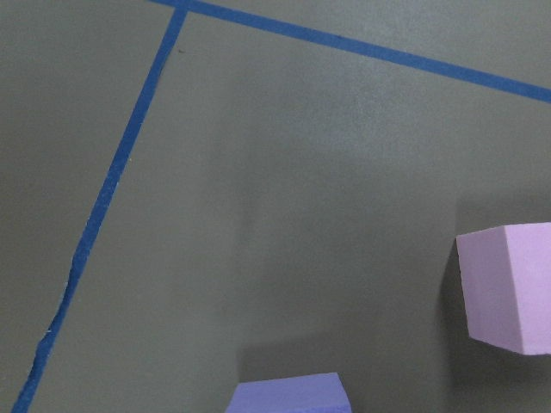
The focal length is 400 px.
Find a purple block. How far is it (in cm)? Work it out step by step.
Pixel: (504, 260)
Edge pixels: (504, 226), (504, 348)
Apparent span = 348 - 226 = 122 px
True span ≈ 6.3 cm
Depth = focal length × true span / apparent span = 400 × 6.3 / 122 = 20.7 cm
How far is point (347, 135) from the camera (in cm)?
27.0
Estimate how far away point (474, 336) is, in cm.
23.5
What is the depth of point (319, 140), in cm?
27.0
